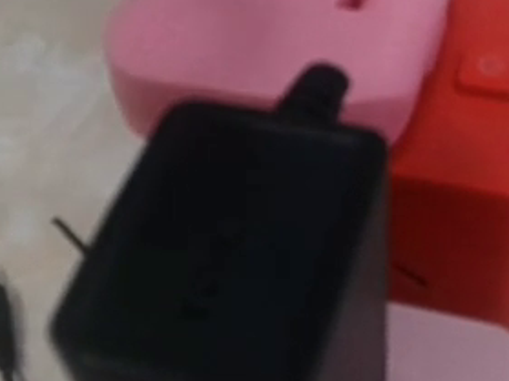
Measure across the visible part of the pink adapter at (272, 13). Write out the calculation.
True size ≈ 6.0 cm
Opposite edges: (120, 9), (444, 18)
Size in pixels = √((444 − 120)² + (18 − 9)²) = 324 px
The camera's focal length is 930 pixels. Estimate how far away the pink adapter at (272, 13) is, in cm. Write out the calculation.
Depth = focal length × true size / size in pixels = 930 × 6.0 / 324 = 17.2 cm
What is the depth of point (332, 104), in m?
0.111
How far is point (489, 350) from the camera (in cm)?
13.8
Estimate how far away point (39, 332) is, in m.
0.249
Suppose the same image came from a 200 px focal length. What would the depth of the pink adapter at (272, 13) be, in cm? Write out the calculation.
Depth = focal length × true size / size in pixels = 200 × 6.0 / 324 = 3.7 cm
